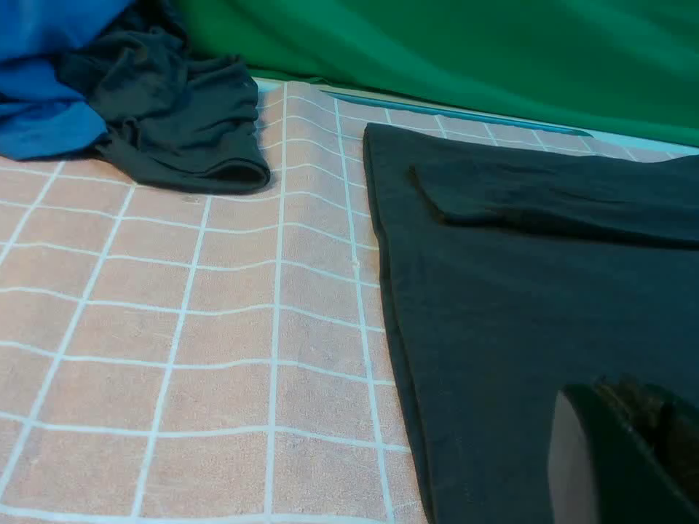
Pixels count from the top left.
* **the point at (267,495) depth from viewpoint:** 251 millimetres
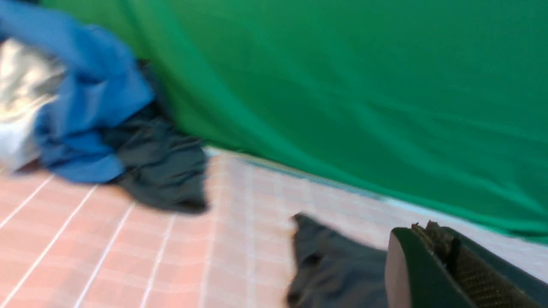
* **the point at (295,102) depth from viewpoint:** 647 millimetres
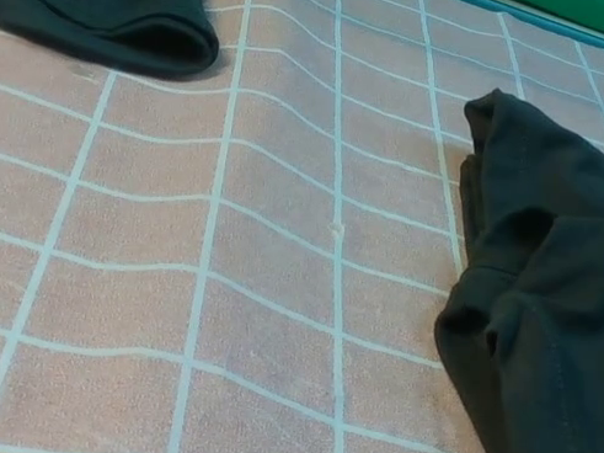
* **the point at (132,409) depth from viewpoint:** 289 millimetres
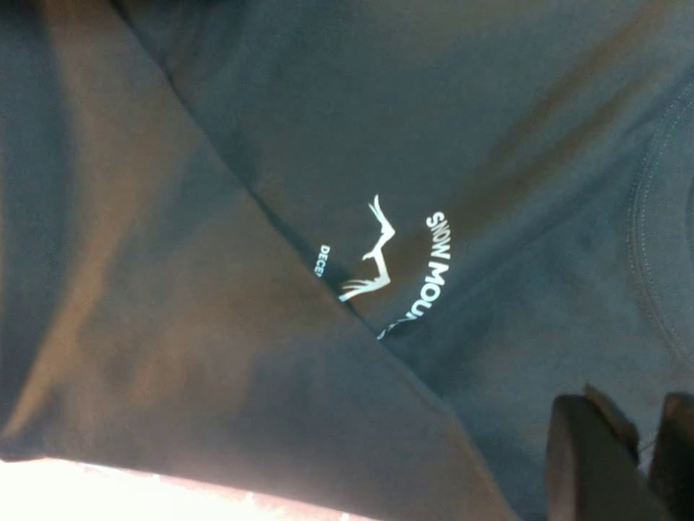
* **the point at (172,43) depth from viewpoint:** 329 millimetres
